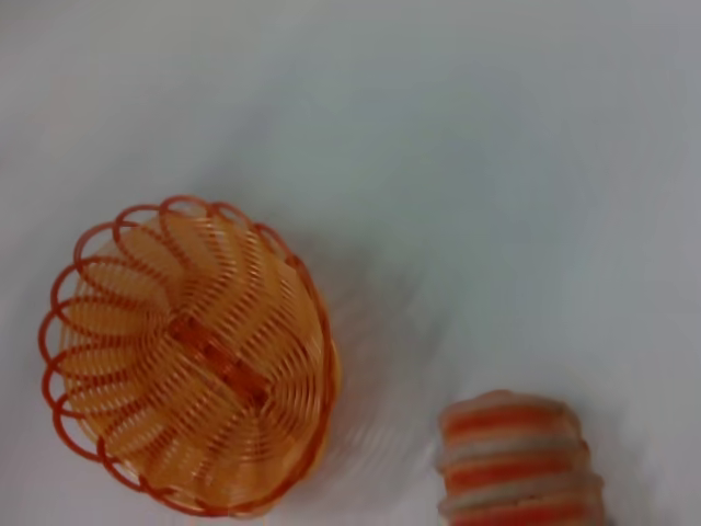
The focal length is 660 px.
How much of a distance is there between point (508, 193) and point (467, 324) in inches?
2.77

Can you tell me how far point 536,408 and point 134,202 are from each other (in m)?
0.292

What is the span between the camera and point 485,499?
0.793 ft

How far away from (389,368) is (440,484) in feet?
0.188

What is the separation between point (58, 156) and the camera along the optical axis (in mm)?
482

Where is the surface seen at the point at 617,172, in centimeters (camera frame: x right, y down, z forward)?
(12.0, -4.3, 31.0)

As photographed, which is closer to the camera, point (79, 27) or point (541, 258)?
point (541, 258)

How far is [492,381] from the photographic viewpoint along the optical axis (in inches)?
11.46

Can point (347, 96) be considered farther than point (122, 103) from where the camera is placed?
No

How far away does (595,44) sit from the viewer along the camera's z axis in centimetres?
34.4

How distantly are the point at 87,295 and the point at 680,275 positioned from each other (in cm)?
28.9

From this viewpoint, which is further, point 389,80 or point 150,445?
point 389,80

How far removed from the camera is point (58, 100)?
1.678 ft

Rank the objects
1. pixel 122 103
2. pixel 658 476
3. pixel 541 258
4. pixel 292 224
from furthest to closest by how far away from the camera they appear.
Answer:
pixel 122 103 > pixel 292 224 > pixel 541 258 > pixel 658 476

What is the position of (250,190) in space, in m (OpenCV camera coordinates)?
(-0.064, -0.044, 0.395)

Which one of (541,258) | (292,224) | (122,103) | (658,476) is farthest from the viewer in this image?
(122,103)

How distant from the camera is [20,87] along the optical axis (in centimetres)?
54.1

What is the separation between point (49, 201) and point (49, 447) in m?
0.177

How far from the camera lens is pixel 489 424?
0.255m

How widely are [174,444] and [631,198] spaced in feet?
0.784

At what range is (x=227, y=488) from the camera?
28.8cm

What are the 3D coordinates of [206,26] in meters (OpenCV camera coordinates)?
(-0.108, -0.170, 0.478)

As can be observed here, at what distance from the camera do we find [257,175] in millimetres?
398
